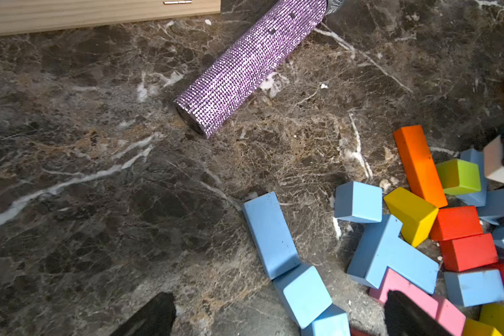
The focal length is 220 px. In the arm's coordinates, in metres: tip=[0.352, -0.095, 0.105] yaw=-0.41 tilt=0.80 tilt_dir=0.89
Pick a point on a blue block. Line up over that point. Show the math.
Blue block: at (278, 254)
Spot straight below the gripper: (247, 275)
Gap right in the picture ≈ 0.022 m
Gap up in the picture ≈ 0.015 m
Picture right, in the arm's axes = (cos(yaw), sin(yaw)) = (cos(-0.41), sin(-0.41)) = (0.917, -0.399)
Picture up, in the arm's axes = (-sin(yaw), cos(yaw)) = (0.399, 0.917)
Move = gap right * picture right + gap up * picture up = 0.022 * (0.917, -0.399) + 0.015 * (0.399, 0.917) = (0.026, 0.005) m
Goal = tip + move = (0.352, -0.095) + (0.026, 0.005) = (0.378, -0.090) m
Length of the move = sqrt(0.026^2 + 0.005^2) = 0.026 m
Lined up already (within 0.02 m)? 0.026 >= 0.02, so no
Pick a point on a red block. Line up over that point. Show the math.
Red block: at (467, 252)
Spot straight below the gripper: (247, 275)
Gap right in the picture ≈ 0.225 m
Gap up in the picture ≈ 0.015 m
Picture right, in the arm's axes = (cos(yaw), sin(yaw)) = (cos(-0.41), sin(-0.41)) = (0.917, -0.399)
Picture up, in the arm's axes = (-sin(yaw), cos(yaw)) = (0.399, 0.917)
Move = gap right * picture right + gap up * picture up = 0.225 * (0.917, -0.399) + 0.015 * (0.399, 0.917) = (0.212, -0.076) m
Goal = tip + move = (0.352, -0.095) + (0.212, -0.076) = (0.564, -0.171) m
Length of the move = sqrt(0.212^2 + (-0.076)^2) = 0.225 m
Lined up already (within 0.02 m)? 0.225 >= 0.02, so no
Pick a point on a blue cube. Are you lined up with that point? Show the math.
Blue cube: at (357, 197)
Spot straight below the gripper: (247, 275)
Gap right in the picture ≈ 0.089 m
Gap up in the picture ≈ 0.059 m
Picture right, in the arm's axes = (cos(yaw), sin(yaw)) = (cos(-0.41), sin(-0.41)) = (0.917, -0.399)
Picture up, in the arm's axes = (-sin(yaw), cos(yaw)) = (0.399, 0.917)
Move = gap right * picture right + gap up * picture up = 0.089 * (0.917, -0.399) + 0.059 * (0.399, 0.917) = (0.105, 0.019) m
Goal = tip + move = (0.352, -0.095) + (0.105, 0.019) = (0.457, -0.076) m
Length of the move = sqrt(0.105^2 + 0.019^2) = 0.107 m
Lined up (within 0.02 m)? 0.107 >= 0.02, so no
